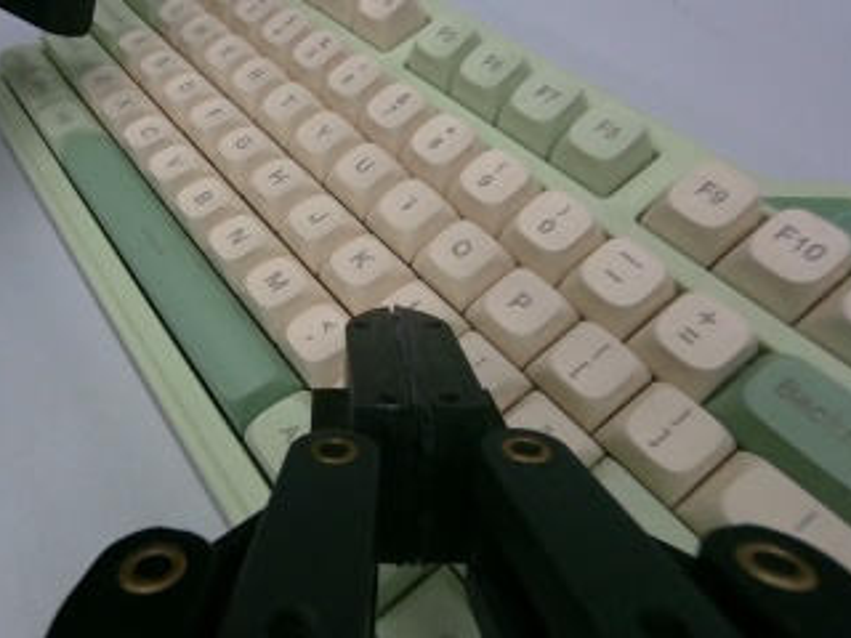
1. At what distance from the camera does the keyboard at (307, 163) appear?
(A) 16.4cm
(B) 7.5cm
A
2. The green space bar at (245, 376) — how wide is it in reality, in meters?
0.017m
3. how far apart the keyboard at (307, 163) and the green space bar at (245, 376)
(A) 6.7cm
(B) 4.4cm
A
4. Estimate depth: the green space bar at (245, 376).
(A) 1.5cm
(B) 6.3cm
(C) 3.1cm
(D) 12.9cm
D
